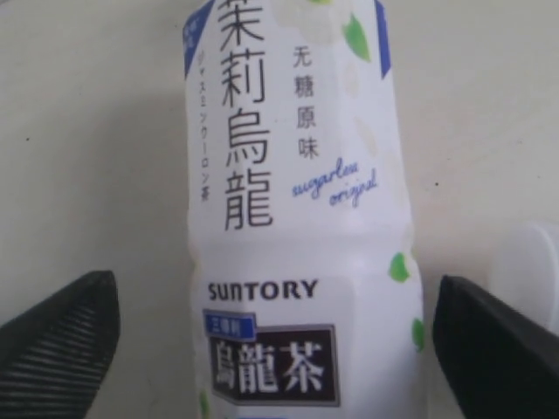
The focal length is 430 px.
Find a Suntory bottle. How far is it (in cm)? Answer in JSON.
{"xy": [297, 218], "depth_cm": 9.7}
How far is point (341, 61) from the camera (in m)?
0.106
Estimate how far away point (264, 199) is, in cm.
9.9
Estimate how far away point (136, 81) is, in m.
0.172
